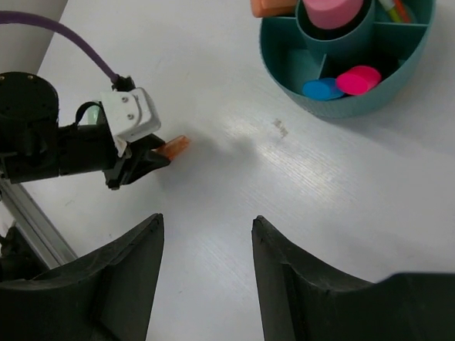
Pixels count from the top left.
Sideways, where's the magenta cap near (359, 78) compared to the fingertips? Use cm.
The left-right offset of the magenta cap near (359, 78) with respect to the end effector is 11.7 cm to the right.
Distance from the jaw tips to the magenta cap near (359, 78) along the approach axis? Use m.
Only counting the approach direction, the magenta cap near (359, 78) is forward of the fingertip plane by 0.138 m.
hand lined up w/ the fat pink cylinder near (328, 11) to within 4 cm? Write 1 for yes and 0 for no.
0
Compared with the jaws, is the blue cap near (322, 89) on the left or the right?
Aligning the TCP with the blue cap near (322, 89) requires a shift to the right.
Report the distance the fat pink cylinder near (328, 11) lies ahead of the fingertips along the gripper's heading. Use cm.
Projected onto the approach axis, the distance from the fingertips to the fat pink cylinder near (328, 11) comes to 16.3 cm.
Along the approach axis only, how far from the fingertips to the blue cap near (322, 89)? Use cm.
To be level with the blue cap near (322, 89), the gripper must still advance 13.7 cm.
